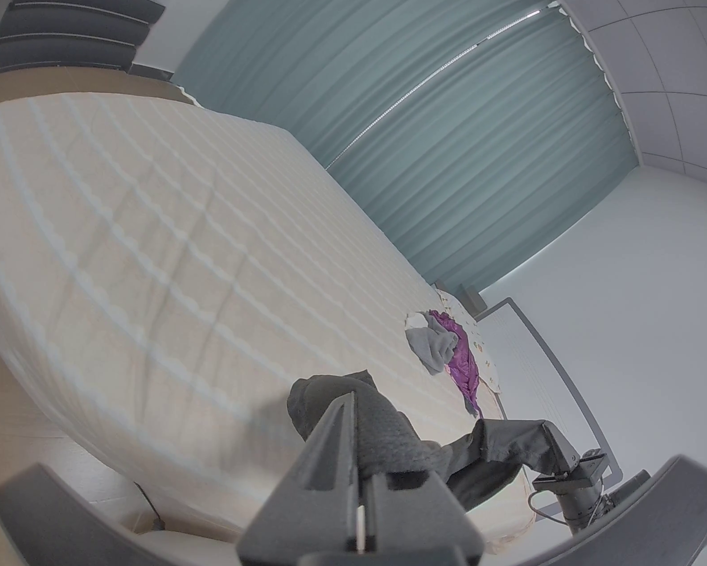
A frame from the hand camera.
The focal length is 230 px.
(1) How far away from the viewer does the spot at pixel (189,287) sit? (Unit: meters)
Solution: approximately 0.260 meters
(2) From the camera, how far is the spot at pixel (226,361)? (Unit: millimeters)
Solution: approximately 247 millimeters
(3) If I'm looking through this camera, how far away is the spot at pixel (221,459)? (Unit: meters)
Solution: approximately 0.175 meters
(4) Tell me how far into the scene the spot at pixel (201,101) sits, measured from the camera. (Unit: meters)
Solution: approximately 1.374 meters
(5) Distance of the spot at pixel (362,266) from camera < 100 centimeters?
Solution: yes
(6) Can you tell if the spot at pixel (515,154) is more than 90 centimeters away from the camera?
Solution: yes
